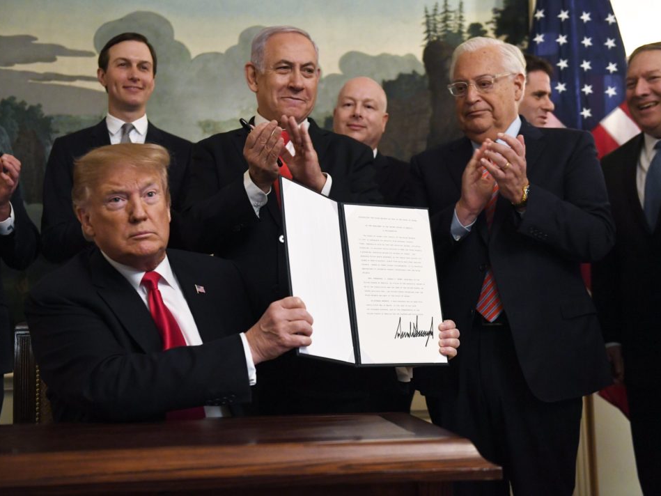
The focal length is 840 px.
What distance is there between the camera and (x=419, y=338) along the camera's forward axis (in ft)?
8.74

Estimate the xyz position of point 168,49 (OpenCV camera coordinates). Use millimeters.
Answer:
(-1057, -1296, 5488)

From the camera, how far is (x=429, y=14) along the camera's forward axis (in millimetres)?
5649

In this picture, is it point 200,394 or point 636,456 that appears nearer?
point 200,394

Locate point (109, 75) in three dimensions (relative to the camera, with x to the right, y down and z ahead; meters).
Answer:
(-1.20, -0.93, 4.54)

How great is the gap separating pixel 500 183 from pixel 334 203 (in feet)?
2.40

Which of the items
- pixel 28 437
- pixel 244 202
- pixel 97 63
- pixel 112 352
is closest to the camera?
pixel 28 437

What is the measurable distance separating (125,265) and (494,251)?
1.40m

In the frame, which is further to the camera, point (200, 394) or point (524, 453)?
point (524, 453)

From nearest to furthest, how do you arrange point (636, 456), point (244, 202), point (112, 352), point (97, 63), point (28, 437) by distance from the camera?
1. point (28, 437)
2. point (112, 352)
3. point (244, 202)
4. point (636, 456)
5. point (97, 63)

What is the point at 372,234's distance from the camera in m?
2.70

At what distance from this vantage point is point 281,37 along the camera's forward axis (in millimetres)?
3348

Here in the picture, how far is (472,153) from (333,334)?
4.46 feet

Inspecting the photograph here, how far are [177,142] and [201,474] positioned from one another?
9.62 feet

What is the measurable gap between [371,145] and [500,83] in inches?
73.9

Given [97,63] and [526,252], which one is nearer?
[526,252]

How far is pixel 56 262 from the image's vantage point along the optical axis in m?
3.90

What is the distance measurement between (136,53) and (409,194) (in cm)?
183

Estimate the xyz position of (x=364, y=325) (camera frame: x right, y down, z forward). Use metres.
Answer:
(0.10, 0.24, 2.58)

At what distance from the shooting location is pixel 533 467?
3.14 m

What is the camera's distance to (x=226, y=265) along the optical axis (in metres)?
2.94

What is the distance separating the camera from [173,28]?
18.1 ft

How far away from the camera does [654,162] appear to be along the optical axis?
392 centimetres
